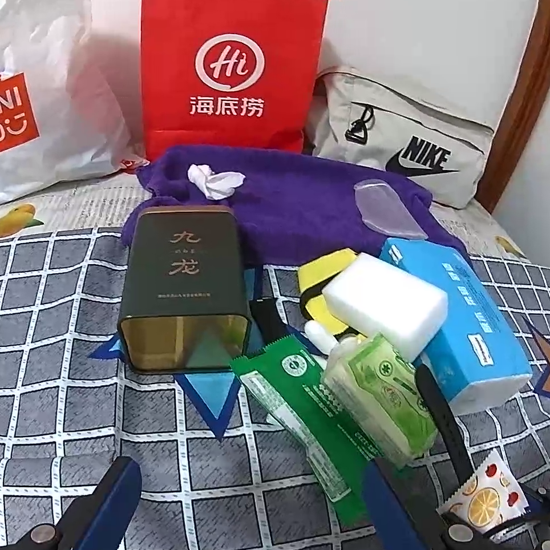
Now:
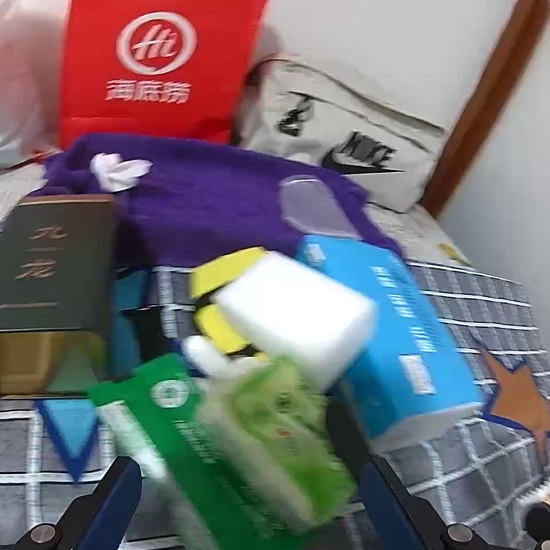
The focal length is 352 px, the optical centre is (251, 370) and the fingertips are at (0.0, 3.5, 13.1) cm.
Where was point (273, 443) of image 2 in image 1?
[381, 396]
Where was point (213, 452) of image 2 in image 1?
[334, 407]
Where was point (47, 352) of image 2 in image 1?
[182, 334]
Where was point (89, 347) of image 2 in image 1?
[220, 330]
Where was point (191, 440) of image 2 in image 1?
[317, 399]
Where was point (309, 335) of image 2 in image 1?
[398, 319]
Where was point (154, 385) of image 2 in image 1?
[283, 359]
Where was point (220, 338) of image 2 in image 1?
[325, 323]
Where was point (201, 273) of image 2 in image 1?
[304, 270]
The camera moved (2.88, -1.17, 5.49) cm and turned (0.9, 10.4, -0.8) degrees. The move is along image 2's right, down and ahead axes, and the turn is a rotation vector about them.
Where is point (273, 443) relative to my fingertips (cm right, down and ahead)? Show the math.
Same point in image 1: (381, 396)
Lens distortion: small
With the camera's turn undone = (381, 396) rotated by (-0.9, -10.4, 0.8) degrees = (312, 401)
Shift in y = 401 - 443 = -42 px
Pixels from centre = 401 - 370 = 31 px
Depth = (focal length × move down - pixels from centre × move ahead) / shift = (352 × (-1.17) - 31 × 5.49) / (-42) = (-411.84 - 170.19) / (-42) = -582.03 / (-42) = 13.9 cm
Right of the camera = (x - centre x) × depth / focal length = (273 - 251) × 13.9 / 352 = 0.9 cm
Down from the camera = (y - centre y) × depth / focal length = (443 - 370) × 13.9 / 352 = 2.9 cm
Offset = (right, down, depth) - fingertips = (0.9, 2.9, 13.9) - (0.0, 3.5, 13.1) = (0.9, -0.6, 0.8) cm
Is that point where the fingertips would close? maybe
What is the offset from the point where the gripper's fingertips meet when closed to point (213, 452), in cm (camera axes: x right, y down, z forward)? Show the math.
Same point in image 1: (334, 407)
Lens distortion: small
With the camera's turn undone = (334, 407) rotated by (-0.9, -10.4, 0.8) degrees = (268, 412)
Shift in x = 268 - 213 = 55 px
Pixels from centre = 268 - 251 = 17 px
Depth = (focal length × move right - pixels from centre × move ahead) / shift = (352 × 2.88 - 17 × 5.49) / 55 = (1013.76 - 93.33) / 55 = 920.43 / 55 = 16.7 cm
Right of the camera = (x - centre x) × depth / focal length = (213 - 251) × 16.7 / 352 = -1.8 cm
Down from the camera = (y - centre y) × depth / focal length = (452 - 370) × 16.7 / 352 = 3.9 cm
Offset = (right, down, depth) - fingertips = (-1.8, 3.9, 16.7) - (0.0, 3.5, 13.1) = (-1.8, 0.4, 3.6) cm
Is that point where the fingertips would close? no
